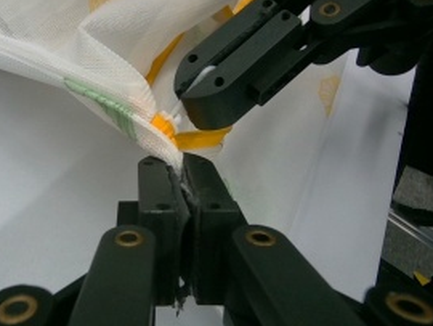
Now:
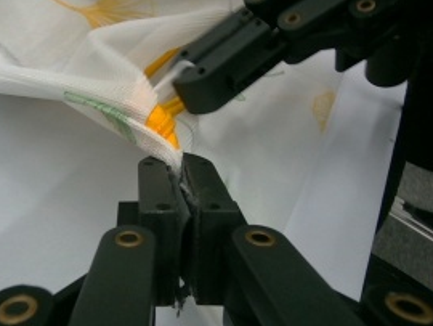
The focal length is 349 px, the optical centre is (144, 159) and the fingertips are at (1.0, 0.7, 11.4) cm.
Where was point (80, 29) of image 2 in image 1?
out of view
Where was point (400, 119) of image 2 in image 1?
[406, 119]
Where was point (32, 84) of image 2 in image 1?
[30, 62]
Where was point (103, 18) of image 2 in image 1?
out of view
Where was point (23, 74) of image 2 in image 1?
[18, 49]
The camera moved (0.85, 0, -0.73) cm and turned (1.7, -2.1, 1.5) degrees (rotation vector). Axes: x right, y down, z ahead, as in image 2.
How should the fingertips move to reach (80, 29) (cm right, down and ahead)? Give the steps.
In image 1: out of view, so can't triangulate
Depth by eye ≈ 19.5 cm
Right of the camera = (x - centre x) × depth / focal length = (80 - 144) × 19.5 / 349 = -3.6 cm
Down from the camera = (y - centre y) × depth / focal length = (29 - 159) × 19.5 / 349 = -7.3 cm
Offset = (right, down, depth) - fingertips = (-3.6, -7.3, 19.5) - (1.0, 0.7, 11.4) = (-4.6, -8.0, 8.1) cm
Between the fingers? no
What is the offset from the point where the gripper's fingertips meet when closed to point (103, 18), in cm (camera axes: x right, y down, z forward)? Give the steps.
In image 1: out of view, so can't triangulate
Depth by eye ≈ 20.0 cm
Right of the camera = (x - centre x) × depth / focal length = (103 - 144) × 20.0 / 349 = -2.3 cm
Down from the camera = (y - centre y) × depth / focal length = (18 - 159) × 20.0 / 349 = -8.1 cm
Offset = (right, down, depth) - fingertips = (-2.3, -8.1, 20.0) - (1.0, 0.7, 11.4) = (-3.3, -8.8, 8.6) cm
Between the fingers? no
